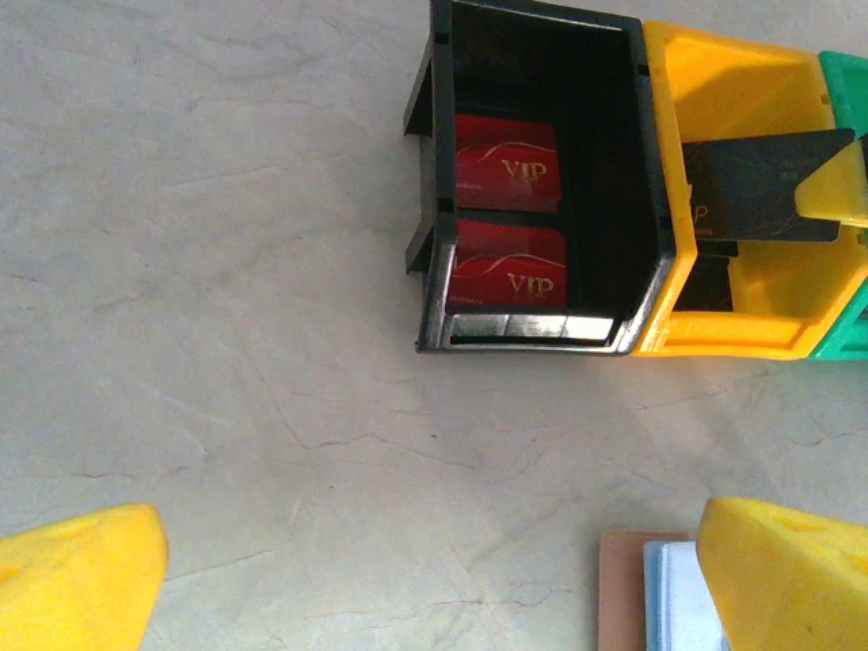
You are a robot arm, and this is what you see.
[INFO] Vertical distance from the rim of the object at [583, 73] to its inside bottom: 0.075 m
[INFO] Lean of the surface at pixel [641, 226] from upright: 0°
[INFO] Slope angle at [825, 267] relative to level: 89°
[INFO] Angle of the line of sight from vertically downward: 20°
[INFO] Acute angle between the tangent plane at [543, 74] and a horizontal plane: 90°
